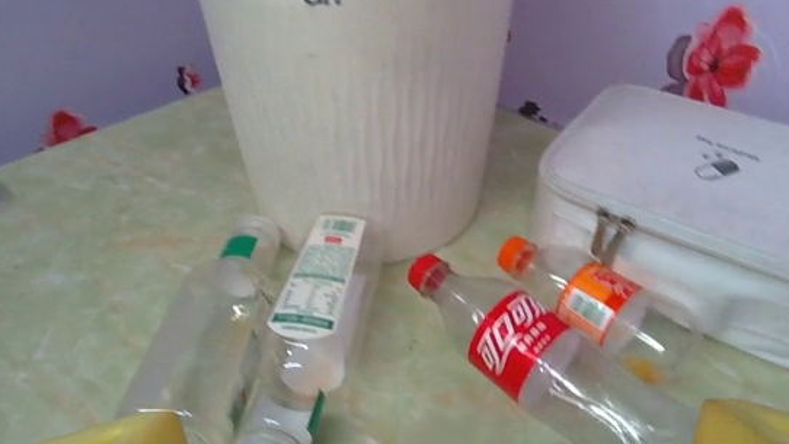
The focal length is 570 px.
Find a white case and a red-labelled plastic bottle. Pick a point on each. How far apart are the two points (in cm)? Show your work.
White case: pixel (760, 236), depth ~ 38.7 cm
Red-labelled plastic bottle: pixel (636, 430), depth ~ 32.1 cm
Difference across the image ~ 15.4 cm
Depth difference = 38.7 - 32.1 = 6.6 cm
Distance = sqrt(difference across the image**2 + depth difference**2) = sqrt(15.4**2 + 6.6**2) = 16.8 cm
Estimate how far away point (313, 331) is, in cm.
34.9
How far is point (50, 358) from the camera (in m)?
0.403
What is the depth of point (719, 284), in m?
0.393
